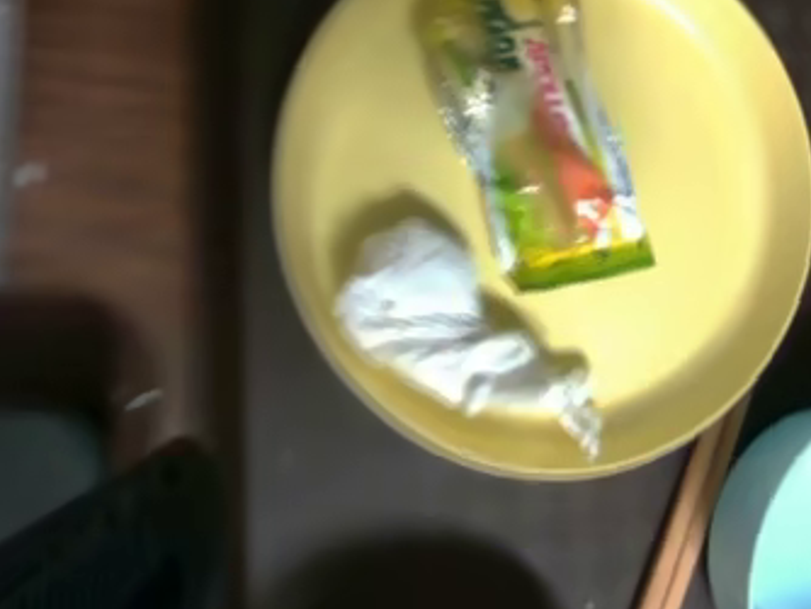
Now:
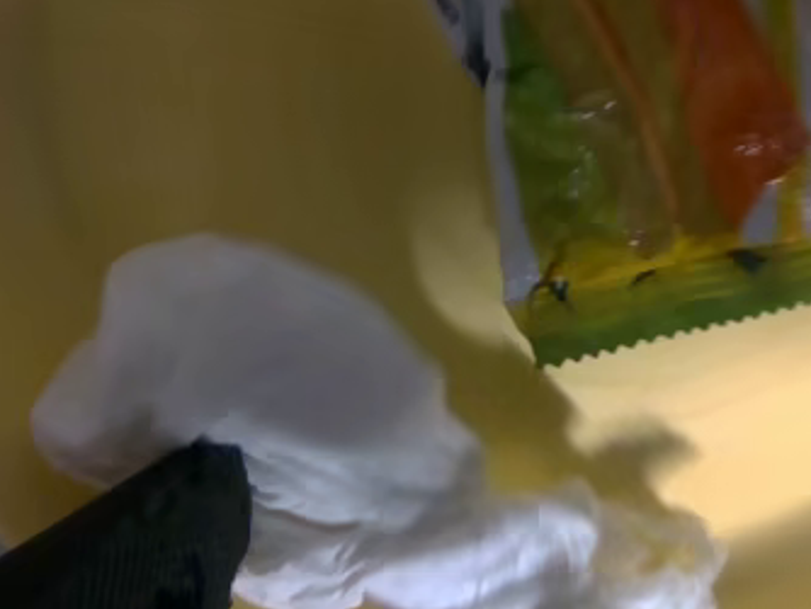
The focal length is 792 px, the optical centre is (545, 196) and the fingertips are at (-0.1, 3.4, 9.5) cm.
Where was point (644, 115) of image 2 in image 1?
[548, 193]
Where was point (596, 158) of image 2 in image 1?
[532, 210]
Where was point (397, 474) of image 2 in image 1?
[462, 315]
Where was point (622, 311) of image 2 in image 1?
[551, 275]
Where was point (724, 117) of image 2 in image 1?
[579, 192]
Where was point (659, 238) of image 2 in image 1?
[562, 244]
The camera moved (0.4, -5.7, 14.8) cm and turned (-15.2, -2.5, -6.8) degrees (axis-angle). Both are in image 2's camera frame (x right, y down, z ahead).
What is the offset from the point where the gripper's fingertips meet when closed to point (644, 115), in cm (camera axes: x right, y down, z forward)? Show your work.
Same point in image 1: (548, 193)
Lens distortion: small
Without the rotation = (548, 193) rotated by (15.2, 2.5, 6.8) degrees = (597, -20)
Shift in y = -20 − 115 = -135 px
Pixels from centre = -20 − 196 = -216 px
Depth = (focal length × move down − pixels from centre × move ahead) / shift = (792 × (-5.7) − (-216) × 14.8) / (-135) = (-4514.4 − (-3196.8)) / (-135) = -1317.6 / (-135) = 9.8 cm
Right of the camera = (x − centre x) × depth / focal length = (644 − 545) × 9.8 / 792 = 1.2 cm
Down from the camera = (y − centre y) × depth / focal length = (115 − 196) × 9.8 / 792 = -1.0 cm
Offset = (right, down, depth) − fingertips = (1.2, -1.0, 9.8) − (-0.1, 3.4, 9.5) = (1.3, -4.4, 0.3) cm
If I closed now, would that point be between the fingertips? no
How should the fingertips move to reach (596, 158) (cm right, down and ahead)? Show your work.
Same point in image 1: (532, 210)
Lens distortion: small
Without the rotation = (532, 210) rotated by (15.2, 2.5, 6.8) degrees = (578, -3)
Shift in y = -3 − 158 = -161 px
Pixels from centre = -3 − 196 = -199 px
Depth = (focal length × move down − pixels from centre × move ahead) / shift = (792 × (-5.7) − (-199) × 14.8) / (-161) = (-4514.4 − (-2945.2)) / (-161) = -1569.2 / (-161) = 9.7 cm
Right of the camera = (x − centre x) × depth / focal length = (596 − 545) × 9.7 / 792 = 0.6 cm
Down from the camera = (y − centre y) × depth / focal length = (158 − 196) × 9.7 / 792 = -0.5 cm
Offset = (right, down, depth) − fingertips = (0.6, -0.5, 9.7) − (-0.1, 3.4, 9.5) = (0.7, -3.9, 0.2) cm
If I closed now, would that point be between the fingertips? no
